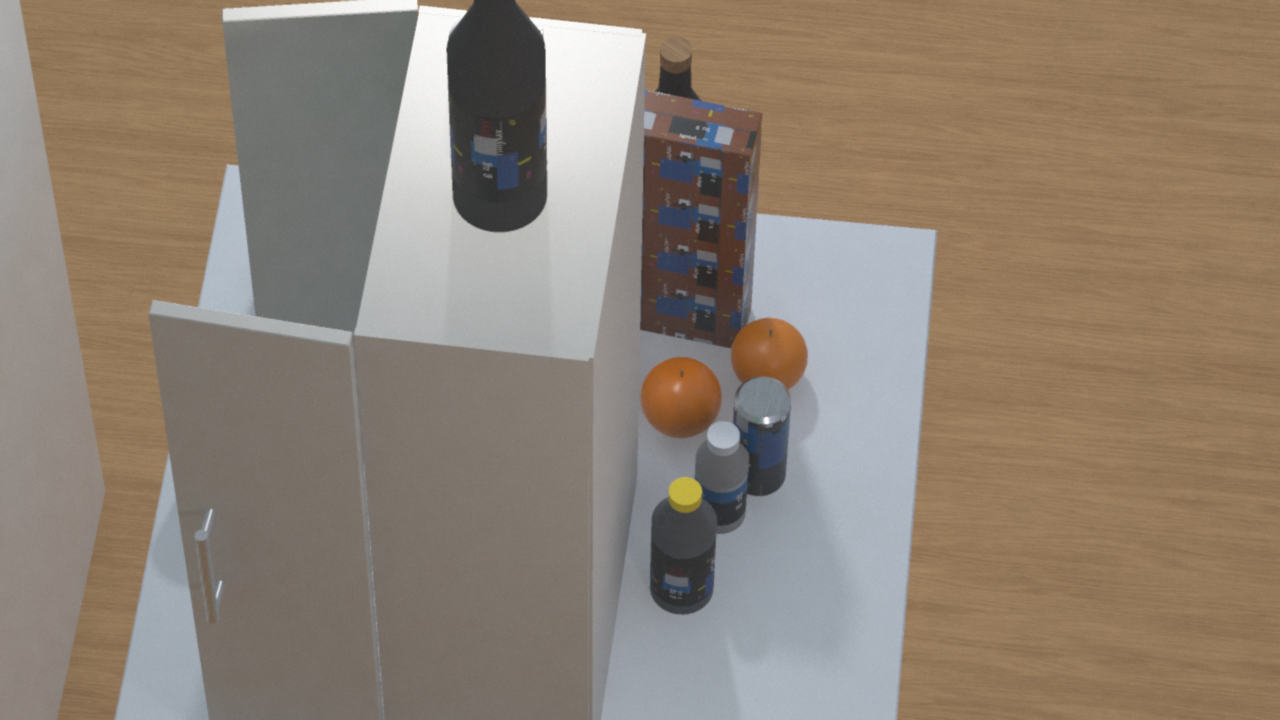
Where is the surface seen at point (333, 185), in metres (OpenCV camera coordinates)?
(-0.266, -0.152, 3.660)

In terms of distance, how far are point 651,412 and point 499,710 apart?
0.392 m

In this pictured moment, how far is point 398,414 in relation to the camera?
11.065 ft

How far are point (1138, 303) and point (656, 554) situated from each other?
124.5 cm

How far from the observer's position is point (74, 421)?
14.953 ft

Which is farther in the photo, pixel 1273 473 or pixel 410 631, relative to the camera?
pixel 1273 473

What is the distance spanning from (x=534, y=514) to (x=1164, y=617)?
55.89 inches

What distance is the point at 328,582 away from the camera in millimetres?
3587

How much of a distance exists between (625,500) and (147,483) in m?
1.069

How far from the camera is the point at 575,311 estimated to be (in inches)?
130.01

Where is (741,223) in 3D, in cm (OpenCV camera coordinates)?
(9.5, -12.7, 393.3)

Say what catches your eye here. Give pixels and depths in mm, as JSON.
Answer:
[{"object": "can", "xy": [763, 431], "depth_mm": 3913}]

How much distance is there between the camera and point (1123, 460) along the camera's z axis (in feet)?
15.839

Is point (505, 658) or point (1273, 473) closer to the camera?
point (505, 658)

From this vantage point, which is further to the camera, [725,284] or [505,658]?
[725,284]

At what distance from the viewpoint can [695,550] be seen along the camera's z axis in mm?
3846

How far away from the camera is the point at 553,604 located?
358.7cm

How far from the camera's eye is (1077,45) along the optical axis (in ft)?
16.956
